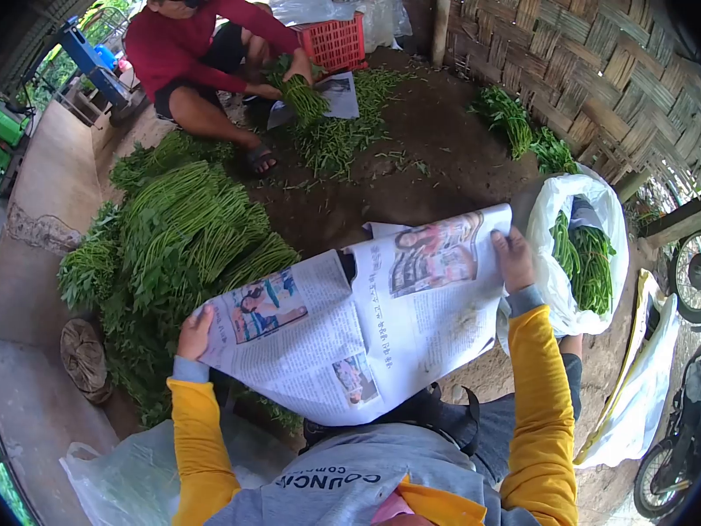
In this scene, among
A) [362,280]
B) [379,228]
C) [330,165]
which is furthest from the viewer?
[330,165]

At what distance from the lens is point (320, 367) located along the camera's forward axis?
0.358 meters

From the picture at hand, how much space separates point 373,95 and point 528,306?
3.499 feet

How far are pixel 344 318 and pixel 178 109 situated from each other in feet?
2.557

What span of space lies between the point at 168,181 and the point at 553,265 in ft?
3.055

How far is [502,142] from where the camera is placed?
924 mm

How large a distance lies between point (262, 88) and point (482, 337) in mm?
1029

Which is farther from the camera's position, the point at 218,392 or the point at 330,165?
the point at 330,165

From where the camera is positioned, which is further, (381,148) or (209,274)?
(381,148)

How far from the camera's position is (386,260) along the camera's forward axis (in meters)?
0.343

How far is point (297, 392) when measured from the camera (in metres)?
0.338

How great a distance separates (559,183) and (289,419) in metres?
0.932

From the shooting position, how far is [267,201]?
911 mm

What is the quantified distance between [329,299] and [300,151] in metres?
0.787

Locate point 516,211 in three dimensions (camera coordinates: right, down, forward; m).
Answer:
(0.430, -0.133, 0.594)

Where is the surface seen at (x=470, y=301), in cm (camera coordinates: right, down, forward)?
(21.3, 6.8, 43.9)

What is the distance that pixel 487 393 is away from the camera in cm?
69.7

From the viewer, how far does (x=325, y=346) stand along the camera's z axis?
36.4 centimetres

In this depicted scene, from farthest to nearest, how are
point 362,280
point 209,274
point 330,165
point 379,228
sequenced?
point 330,165 > point 379,228 > point 209,274 > point 362,280

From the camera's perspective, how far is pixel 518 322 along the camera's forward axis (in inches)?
13.99

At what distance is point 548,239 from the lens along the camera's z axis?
0.389m

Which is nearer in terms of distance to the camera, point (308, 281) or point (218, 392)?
point (308, 281)

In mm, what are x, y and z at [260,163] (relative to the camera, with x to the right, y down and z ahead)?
(-327, -363, 895)
